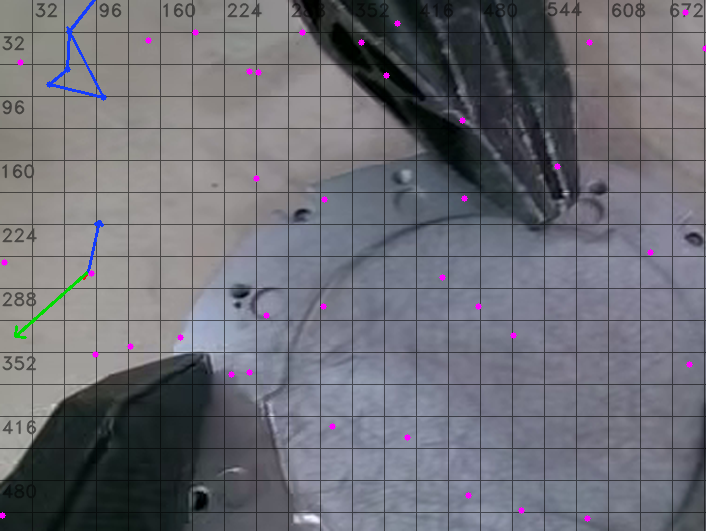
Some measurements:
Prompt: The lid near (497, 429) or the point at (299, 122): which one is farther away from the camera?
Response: the point at (299, 122)

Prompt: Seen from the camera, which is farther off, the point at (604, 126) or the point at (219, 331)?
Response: the point at (604, 126)

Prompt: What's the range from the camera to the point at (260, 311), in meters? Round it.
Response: 0.11 metres

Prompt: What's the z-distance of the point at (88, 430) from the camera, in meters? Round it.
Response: 0.07 metres

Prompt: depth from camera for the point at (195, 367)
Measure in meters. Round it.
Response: 0.10 metres

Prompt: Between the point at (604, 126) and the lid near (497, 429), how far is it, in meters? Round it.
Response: 0.11 metres

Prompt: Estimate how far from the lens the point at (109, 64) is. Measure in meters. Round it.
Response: 0.20 metres

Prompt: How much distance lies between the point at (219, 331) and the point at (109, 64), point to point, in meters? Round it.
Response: 0.12 metres

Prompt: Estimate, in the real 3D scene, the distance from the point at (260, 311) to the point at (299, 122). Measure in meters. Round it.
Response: 0.09 metres

